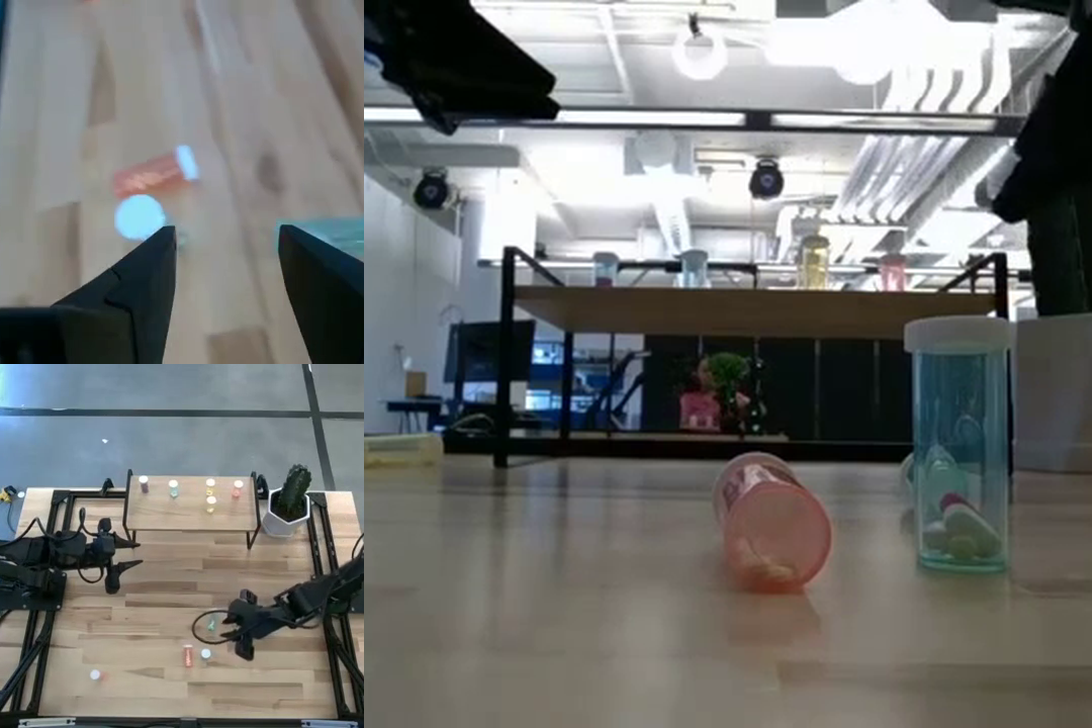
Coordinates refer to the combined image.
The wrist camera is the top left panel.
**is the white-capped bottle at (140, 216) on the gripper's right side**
nope

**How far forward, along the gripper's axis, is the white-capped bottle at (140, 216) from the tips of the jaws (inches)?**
approx. 2.8 inches

